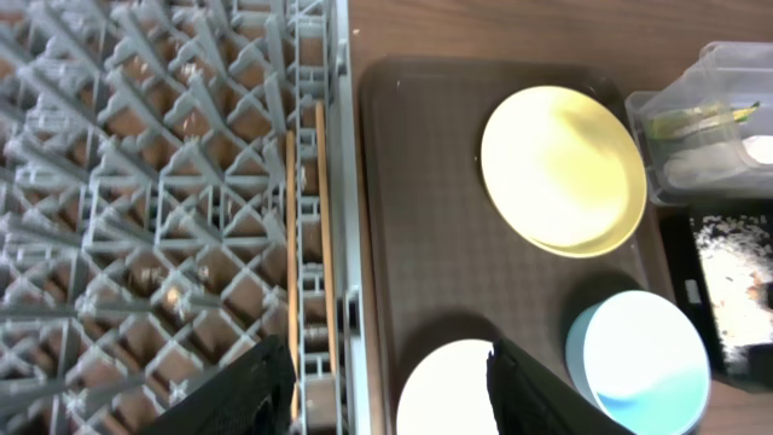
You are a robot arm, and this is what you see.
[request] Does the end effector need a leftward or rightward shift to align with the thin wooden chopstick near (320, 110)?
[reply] I'm going with left.
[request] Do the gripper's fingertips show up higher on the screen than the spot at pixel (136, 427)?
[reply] Yes.
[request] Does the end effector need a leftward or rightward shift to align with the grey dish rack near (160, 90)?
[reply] I'm going with left.
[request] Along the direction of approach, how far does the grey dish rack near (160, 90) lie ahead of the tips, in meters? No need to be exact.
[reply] About 0.30 m along the axis.
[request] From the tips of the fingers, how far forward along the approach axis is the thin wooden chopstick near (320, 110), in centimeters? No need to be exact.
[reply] 31 cm in the pointing direction.
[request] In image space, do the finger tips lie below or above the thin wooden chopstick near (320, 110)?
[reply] The finger tips appear below the thin wooden chopstick near (320, 110) in the picture.
